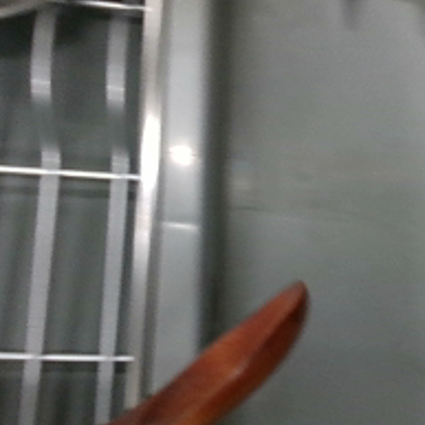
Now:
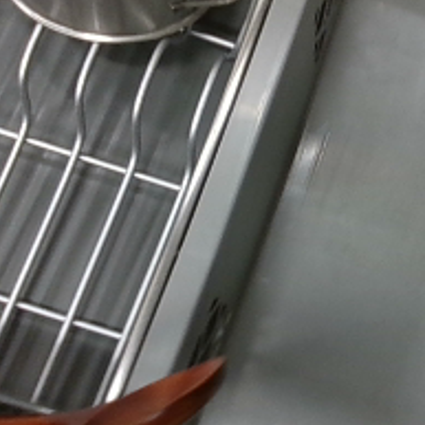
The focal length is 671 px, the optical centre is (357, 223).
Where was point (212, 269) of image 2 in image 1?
[203, 236]
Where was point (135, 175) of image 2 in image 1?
[63, 173]
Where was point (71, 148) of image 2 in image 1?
out of view
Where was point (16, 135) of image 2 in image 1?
out of view
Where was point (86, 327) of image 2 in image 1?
[59, 358]
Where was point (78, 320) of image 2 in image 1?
[46, 354]
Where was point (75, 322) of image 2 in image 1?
[45, 357]
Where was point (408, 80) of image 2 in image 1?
[322, 16]
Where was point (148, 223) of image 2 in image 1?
[91, 227]
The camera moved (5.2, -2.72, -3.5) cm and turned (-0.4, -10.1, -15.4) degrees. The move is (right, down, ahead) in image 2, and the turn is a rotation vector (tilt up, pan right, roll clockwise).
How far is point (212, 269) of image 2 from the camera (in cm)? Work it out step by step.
In image 1: (203, 236)
Lens distortion: small
Corrected for the turn = (203, 236) rotated by (0.4, 10.1, 15.4) degrees = (325, 206)
Shift in x = 325 - 212 = 113 px
Pixels from centre = 325 - 357 = -32 px
Depth = (focal length * move right - pixels from centre * move ahead) / shift = (671 * 5.2 - (-32) * (-3.5)) / 113 = (3489.2 - 112) / 113 = 3377.2 / 113 = 29.9 cm
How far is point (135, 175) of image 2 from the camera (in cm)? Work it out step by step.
In image 1: (63, 173)
Lens distortion: small
Corrected for the turn = (63, 173) rotated by (0.4, 10.1, 15.4) degrees = (216, 114)
Shift in x = 216 - 135 = 81 px
Pixels from centre = 216 - 357 = -141 px
Depth = (focal length * move right - pixels from centre * move ahead) / shift = (671 * 5.2 - (-141) * (-3.5)) / 81 = (3489.2 - 493.5) / 81 = 2995.7 / 81 = 37.0 cm
